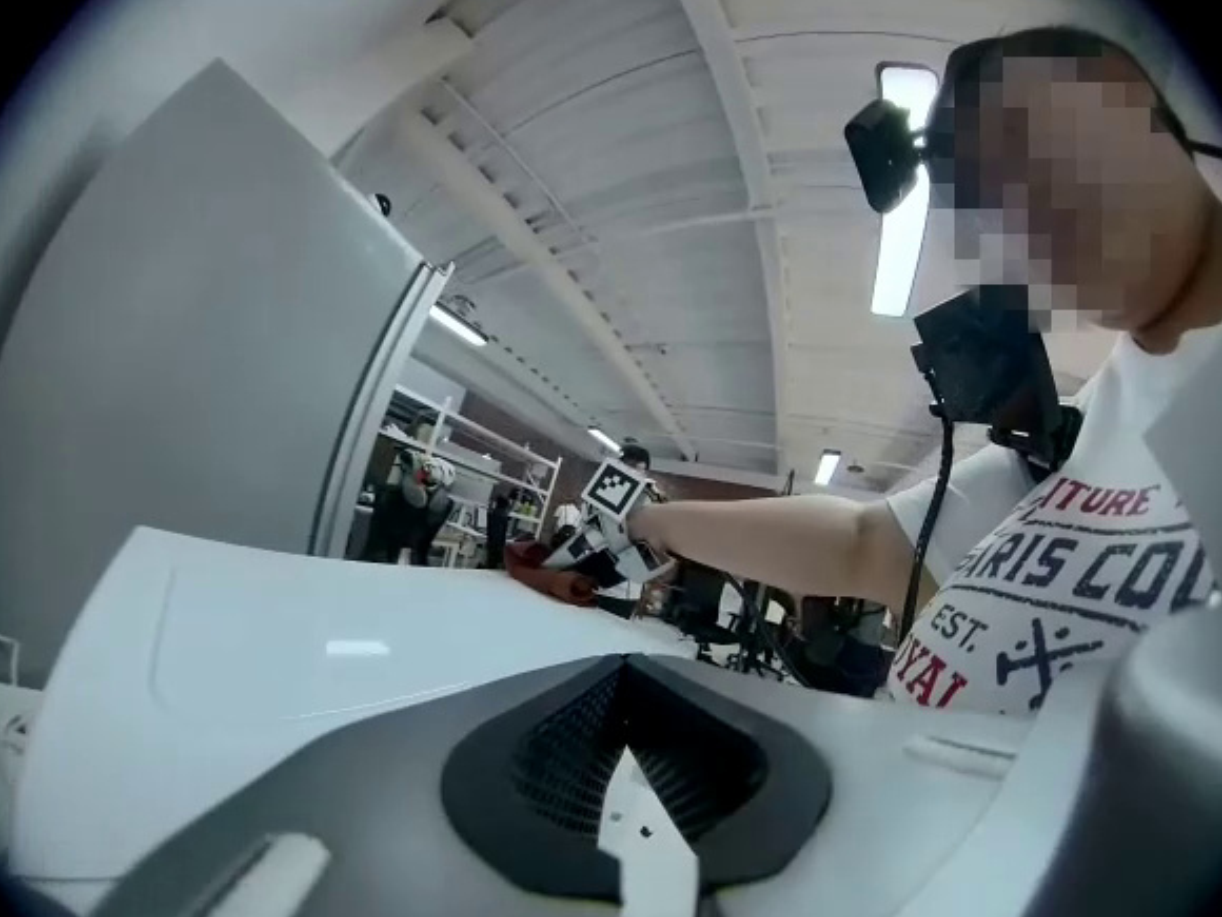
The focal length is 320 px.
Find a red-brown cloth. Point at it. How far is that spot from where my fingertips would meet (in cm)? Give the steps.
Where the fingertips would meet: pixel (639, 652), depth: about 11.0 cm
Red-brown cloth: pixel (523, 559), depth: about 43.8 cm
Forward = object depth - fingertip depth = 43.8 - 11.0 = 32.8 cm
Right of the fingertips: about -14.1 cm
Down from the fingertips: about 2.3 cm
Distance = sqrt(forward^2 + right^2 + down^2) = sqrt(32.8^2 + (-14.1)^2 + 2.3^2) = 35.8 cm
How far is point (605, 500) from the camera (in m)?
0.40
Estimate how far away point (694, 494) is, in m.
4.73
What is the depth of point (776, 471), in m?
4.55
